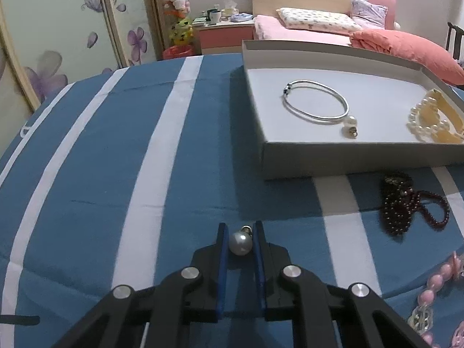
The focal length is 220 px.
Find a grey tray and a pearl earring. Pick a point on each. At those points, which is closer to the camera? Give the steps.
Grey tray: pixel (368, 156), depth ≈ 13.6 cm
Pearl earring: pixel (240, 243), depth ≈ 11.5 cm
Depths: 11.5 < 13.6
Closer: pearl earring
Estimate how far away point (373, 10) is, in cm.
135.0
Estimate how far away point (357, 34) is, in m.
1.09
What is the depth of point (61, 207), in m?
0.14
